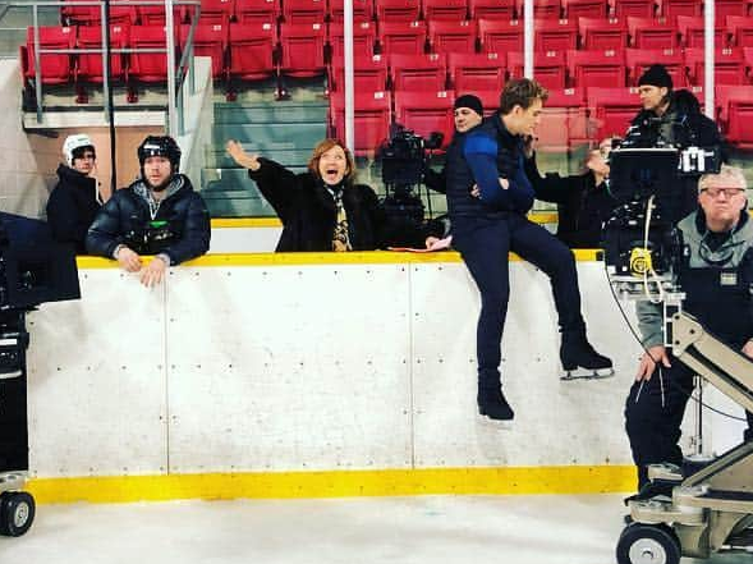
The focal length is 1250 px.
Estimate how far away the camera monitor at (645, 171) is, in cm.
430.1
